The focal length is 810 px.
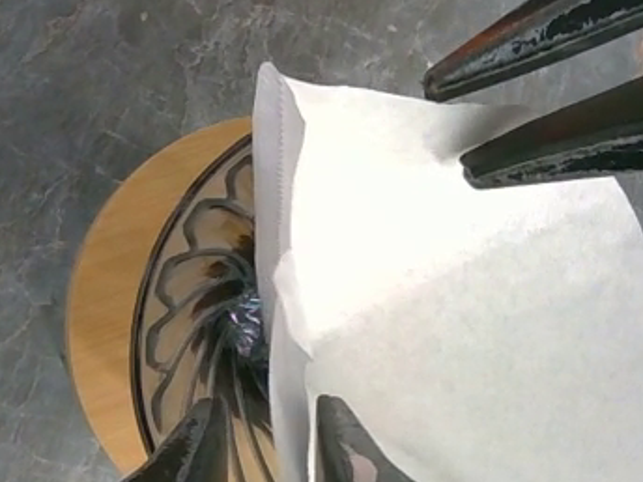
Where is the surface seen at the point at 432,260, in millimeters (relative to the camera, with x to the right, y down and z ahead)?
(21, 4, 153)

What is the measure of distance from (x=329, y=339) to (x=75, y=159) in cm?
19.9

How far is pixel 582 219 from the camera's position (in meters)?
0.170

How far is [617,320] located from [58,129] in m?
0.219

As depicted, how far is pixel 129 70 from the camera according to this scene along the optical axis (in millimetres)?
318

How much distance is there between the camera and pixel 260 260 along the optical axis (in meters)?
0.141

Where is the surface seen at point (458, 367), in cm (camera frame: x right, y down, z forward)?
(2.6, 2.4, 15.4)

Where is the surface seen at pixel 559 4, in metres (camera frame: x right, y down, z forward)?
(0.038, -0.038, 0.136)

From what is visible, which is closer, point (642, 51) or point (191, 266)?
point (191, 266)

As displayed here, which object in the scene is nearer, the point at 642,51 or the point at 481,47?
the point at 481,47

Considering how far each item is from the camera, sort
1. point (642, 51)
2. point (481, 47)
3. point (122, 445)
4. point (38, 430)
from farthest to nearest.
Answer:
point (642, 51) > point (38, 430) > point (122, 445) > point (481, 47)

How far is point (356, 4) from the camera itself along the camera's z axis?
0.358 metres

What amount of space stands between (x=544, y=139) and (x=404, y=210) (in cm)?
2.7

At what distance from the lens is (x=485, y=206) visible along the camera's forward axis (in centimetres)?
16.0

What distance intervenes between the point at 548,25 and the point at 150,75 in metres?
0.215

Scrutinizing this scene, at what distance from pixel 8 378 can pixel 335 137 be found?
0.672 feet

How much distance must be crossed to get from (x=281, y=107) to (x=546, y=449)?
8.6cm

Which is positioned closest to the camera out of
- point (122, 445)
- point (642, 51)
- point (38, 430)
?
point (122, 445)

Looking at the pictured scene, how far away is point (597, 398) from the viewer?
16.9 centimetres

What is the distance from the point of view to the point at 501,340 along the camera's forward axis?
0.523 feet

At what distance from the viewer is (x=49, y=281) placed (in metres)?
0.304

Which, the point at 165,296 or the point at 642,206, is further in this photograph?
the point at 642,206

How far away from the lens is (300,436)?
0.137 meters
